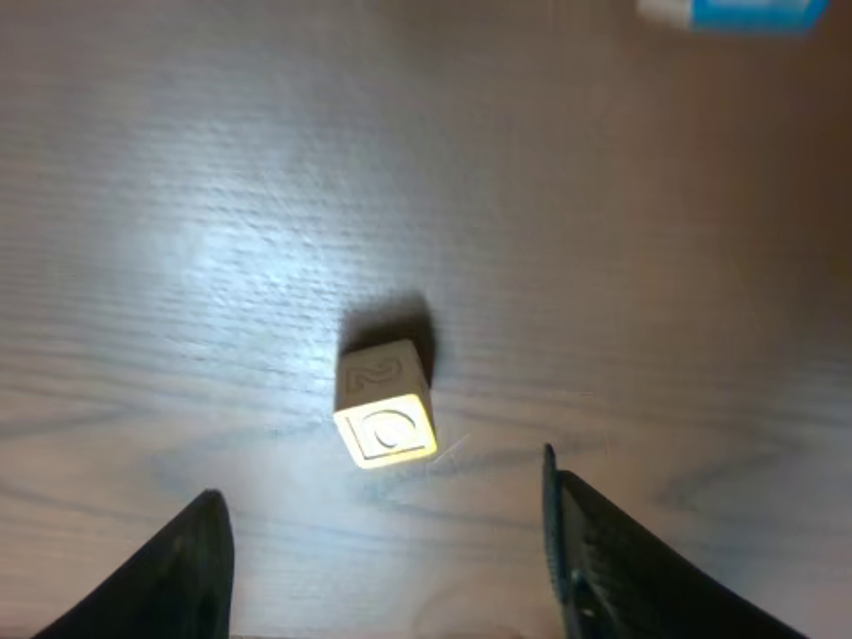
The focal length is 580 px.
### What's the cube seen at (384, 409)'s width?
Roughly 3.3 cm.

